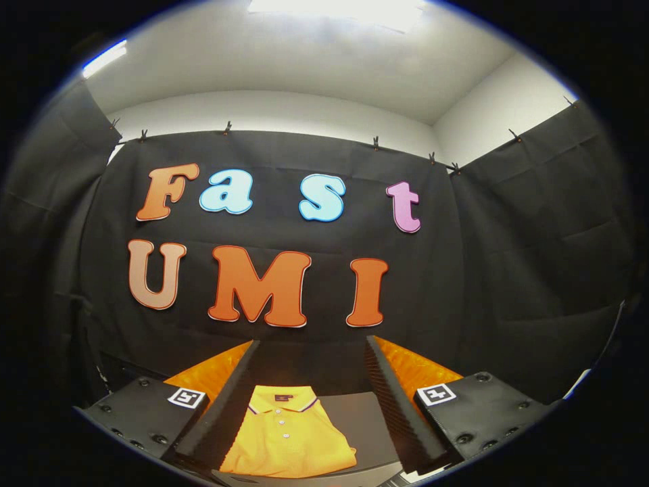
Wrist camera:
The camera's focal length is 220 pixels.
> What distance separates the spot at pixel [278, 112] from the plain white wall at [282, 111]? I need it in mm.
~33 millimeters
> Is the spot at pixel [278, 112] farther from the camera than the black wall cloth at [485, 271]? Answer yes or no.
yes
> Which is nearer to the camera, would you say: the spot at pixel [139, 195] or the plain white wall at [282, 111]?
the spot at pixel [139, 195]
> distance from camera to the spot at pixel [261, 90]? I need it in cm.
~138.5 centimeters
